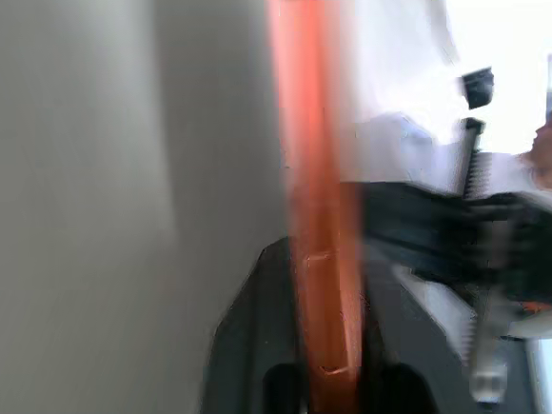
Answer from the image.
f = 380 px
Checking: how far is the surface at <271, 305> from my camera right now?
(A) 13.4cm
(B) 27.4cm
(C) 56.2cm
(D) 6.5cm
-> D
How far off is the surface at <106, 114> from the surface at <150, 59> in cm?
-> 2.0cm.
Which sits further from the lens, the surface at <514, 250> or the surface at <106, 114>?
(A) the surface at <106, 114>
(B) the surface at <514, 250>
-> B
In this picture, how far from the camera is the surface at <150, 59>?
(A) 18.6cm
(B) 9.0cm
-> B
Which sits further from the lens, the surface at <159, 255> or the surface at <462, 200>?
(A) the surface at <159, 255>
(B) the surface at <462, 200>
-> B
